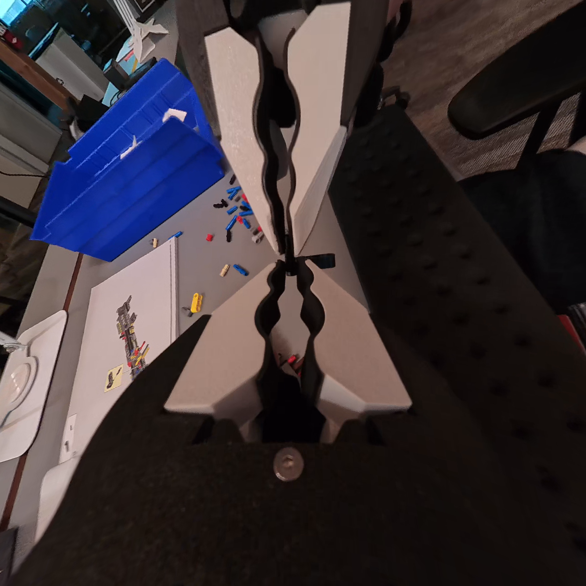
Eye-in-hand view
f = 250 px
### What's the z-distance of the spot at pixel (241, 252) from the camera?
30.4 cm

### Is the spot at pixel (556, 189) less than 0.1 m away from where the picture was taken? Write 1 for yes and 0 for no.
0

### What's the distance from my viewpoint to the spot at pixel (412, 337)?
16.9 cm

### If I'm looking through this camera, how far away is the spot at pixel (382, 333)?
8.8 cm

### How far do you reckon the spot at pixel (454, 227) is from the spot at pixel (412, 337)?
9.0 cm

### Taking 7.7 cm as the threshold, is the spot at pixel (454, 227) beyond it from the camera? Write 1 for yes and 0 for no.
1

